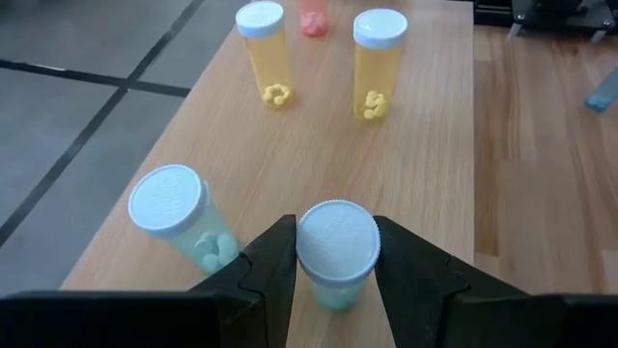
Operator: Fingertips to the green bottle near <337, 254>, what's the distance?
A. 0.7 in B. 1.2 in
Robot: A.
